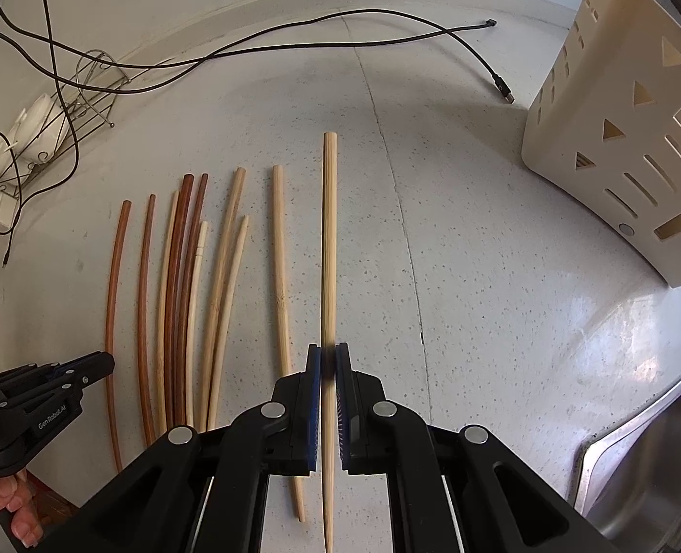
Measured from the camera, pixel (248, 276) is 183 mm away.
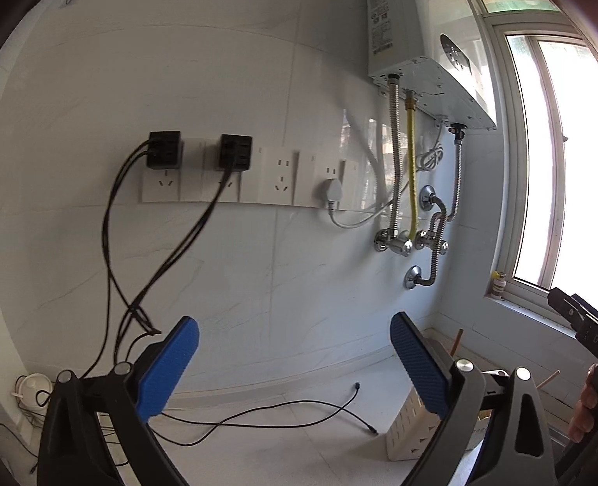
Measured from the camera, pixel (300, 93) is 336 mm away.
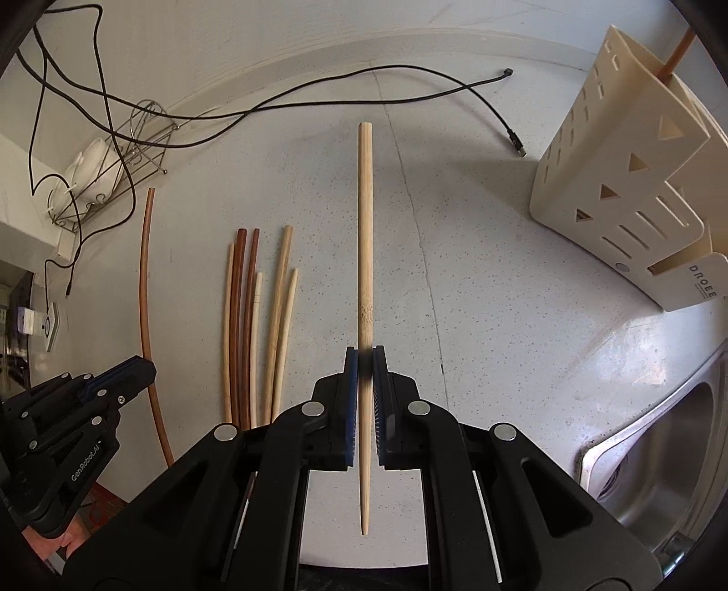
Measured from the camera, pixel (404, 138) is 236 mm away.
